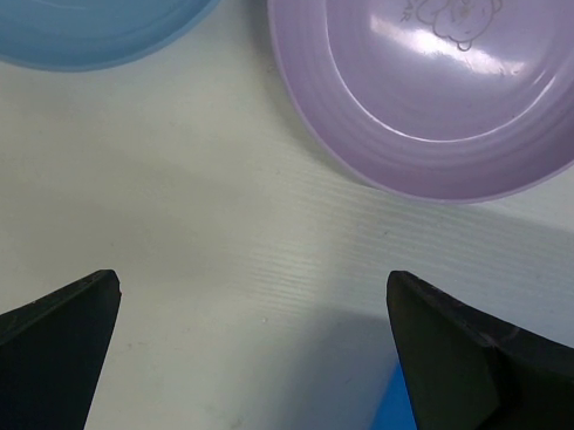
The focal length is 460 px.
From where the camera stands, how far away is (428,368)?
11.0 centimetres

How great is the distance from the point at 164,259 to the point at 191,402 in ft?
0.36

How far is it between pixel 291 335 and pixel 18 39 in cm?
22.5

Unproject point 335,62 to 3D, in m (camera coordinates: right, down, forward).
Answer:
(0.025, -0.078, 0.239)

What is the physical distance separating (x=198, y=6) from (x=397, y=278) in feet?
0.52

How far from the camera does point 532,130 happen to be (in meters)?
0.26

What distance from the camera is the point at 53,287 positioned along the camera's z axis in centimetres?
27.7

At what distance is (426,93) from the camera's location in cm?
25.0

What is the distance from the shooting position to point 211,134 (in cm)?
25.4

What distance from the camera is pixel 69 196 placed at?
260 mm

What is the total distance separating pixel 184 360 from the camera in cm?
29.9

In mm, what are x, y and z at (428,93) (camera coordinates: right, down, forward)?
(76, -65, 250)

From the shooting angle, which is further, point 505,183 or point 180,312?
point 180,312

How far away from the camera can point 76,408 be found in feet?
0.37

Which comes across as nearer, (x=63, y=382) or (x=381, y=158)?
(x=63, y=382)

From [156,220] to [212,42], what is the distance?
0.10m

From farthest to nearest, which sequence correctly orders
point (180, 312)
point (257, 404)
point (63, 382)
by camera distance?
point (257, 404), point (180, 312), point (63, 382)

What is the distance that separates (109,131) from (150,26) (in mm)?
61

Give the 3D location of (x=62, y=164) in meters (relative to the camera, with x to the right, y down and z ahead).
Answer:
(-0.126, -0.028, 0.254)

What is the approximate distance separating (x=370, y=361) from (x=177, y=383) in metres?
0.13

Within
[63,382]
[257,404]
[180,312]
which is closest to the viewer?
[63,382]

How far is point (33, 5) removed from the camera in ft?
0.73

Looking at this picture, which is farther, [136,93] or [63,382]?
[136,93]
